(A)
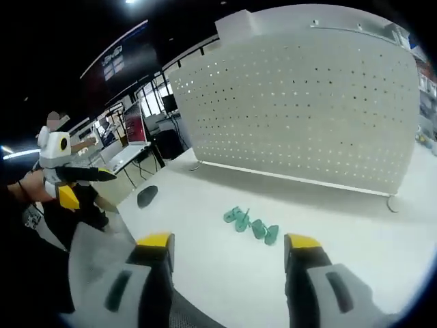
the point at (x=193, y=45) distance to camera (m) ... 3.021
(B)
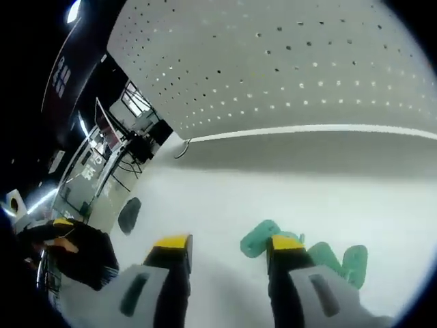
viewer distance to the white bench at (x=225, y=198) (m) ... 0.195
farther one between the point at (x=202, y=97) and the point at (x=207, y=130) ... point at (x=207, y=130)
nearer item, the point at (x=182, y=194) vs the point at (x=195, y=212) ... point at (x=195, y=212)
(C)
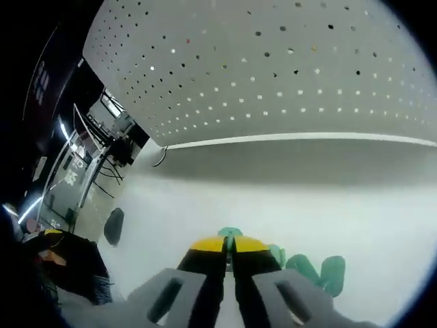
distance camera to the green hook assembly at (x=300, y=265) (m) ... 0.092
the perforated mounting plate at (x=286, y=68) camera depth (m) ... 0.118
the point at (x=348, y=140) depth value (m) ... 0.150
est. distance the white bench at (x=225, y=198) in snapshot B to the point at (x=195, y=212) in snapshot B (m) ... 0.055
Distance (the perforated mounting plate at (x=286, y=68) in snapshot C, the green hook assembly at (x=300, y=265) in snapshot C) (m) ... 0.193
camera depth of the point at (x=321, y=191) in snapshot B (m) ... 0.130
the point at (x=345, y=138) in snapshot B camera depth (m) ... 0.146
